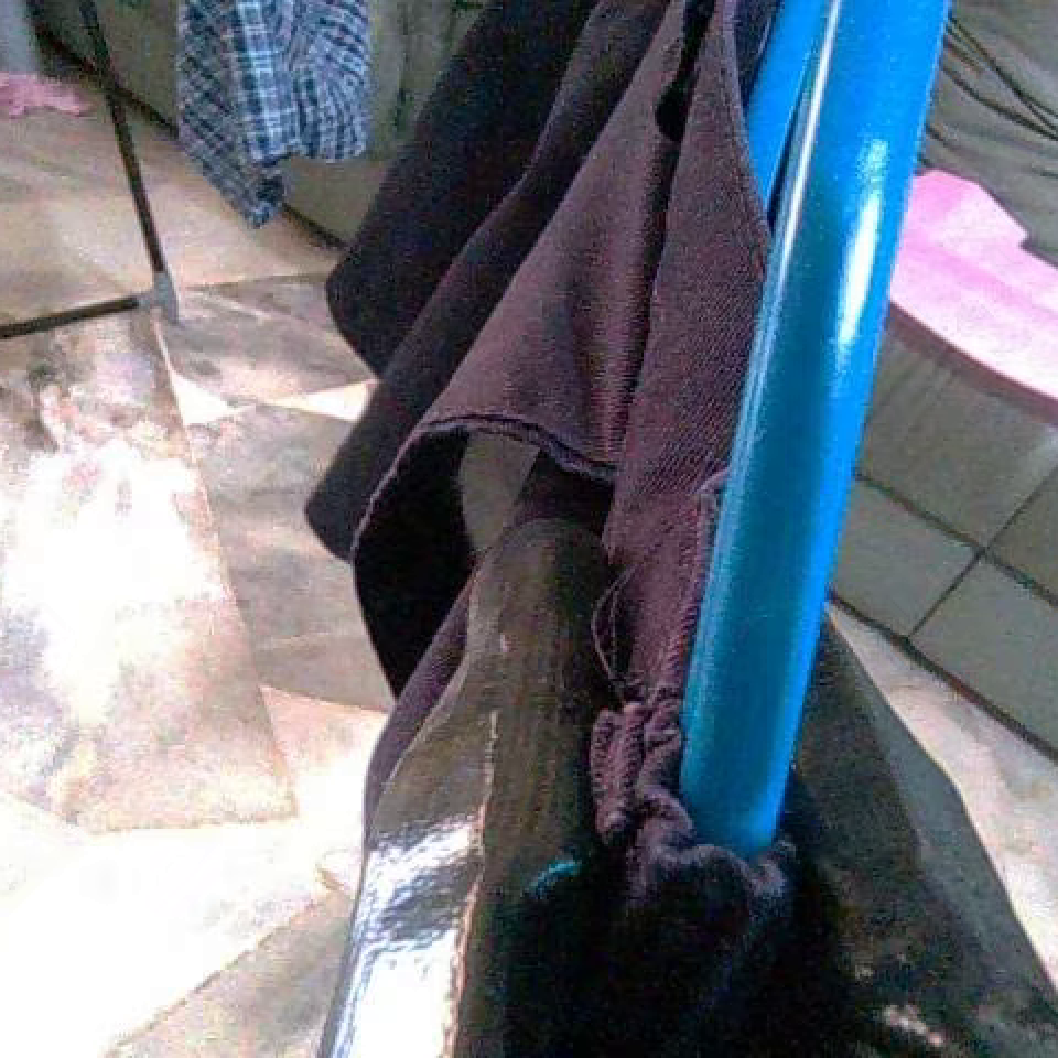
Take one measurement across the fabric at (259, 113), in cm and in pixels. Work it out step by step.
True size ≈ 16.8 cm
Endpoints: (179, 113), (366, 113)
Apparent size = 366 - 179 = 187 px
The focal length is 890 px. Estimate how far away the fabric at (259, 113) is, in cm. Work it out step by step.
Distance from the camera = focal length × true size / apparent size = 890 × 16.8 / 187 = 80.0 cm
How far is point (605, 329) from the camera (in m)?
0.104
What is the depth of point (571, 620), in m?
0.071
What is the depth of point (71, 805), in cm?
73.9
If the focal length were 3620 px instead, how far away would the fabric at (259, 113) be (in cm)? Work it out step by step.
Distance from the camera = focal length × true size / apparent size = 3620 × 16.8 / 187 = 325.2 cm
